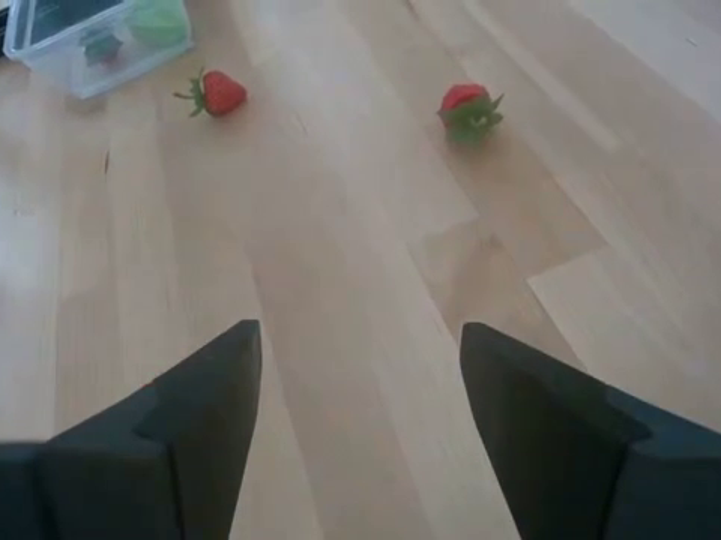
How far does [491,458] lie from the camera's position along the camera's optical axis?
0.095m

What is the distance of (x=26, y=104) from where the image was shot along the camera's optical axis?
49.1cm

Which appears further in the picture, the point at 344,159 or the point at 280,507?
the point at 344,159

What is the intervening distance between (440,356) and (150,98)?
363mm

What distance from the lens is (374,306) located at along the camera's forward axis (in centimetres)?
27.9

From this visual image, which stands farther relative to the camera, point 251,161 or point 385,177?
point 251,161

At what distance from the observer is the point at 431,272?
282mm

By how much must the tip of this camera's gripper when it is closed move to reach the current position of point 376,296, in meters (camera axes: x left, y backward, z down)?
(-0.007, -0.172, -0.003)

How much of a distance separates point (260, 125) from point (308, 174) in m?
0.076

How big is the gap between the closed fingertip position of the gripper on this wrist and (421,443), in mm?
144

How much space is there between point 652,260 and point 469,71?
0.611ft

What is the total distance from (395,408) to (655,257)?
15.3 centimetres

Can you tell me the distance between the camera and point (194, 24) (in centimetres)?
49.4

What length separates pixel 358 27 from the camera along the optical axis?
1.382ft

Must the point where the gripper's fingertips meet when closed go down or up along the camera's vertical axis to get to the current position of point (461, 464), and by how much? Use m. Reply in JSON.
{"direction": "down", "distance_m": 0.071}

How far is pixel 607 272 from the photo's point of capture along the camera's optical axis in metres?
0.260

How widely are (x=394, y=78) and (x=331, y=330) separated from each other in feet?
0.691

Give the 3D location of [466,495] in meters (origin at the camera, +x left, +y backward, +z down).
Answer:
(-0.046, -0.220, 0.100)

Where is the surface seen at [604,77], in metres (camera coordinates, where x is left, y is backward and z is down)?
(-0.158, -0.329, -0.126)

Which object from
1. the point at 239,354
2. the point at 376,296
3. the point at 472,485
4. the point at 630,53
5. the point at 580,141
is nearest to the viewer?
the point at 239,354

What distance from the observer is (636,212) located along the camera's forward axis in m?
0.274

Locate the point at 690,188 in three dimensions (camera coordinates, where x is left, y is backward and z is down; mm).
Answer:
(-176, -275, -44)

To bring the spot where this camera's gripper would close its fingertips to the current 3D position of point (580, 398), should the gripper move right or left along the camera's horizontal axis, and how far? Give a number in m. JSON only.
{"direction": "right", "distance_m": 0.030}

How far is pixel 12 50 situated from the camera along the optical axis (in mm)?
398

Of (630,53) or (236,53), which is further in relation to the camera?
(236,53)

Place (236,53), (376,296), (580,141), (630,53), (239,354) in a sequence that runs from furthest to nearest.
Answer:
(236,53), (630,53), (580,141), (376,296), (239,354)

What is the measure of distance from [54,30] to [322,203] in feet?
1.354
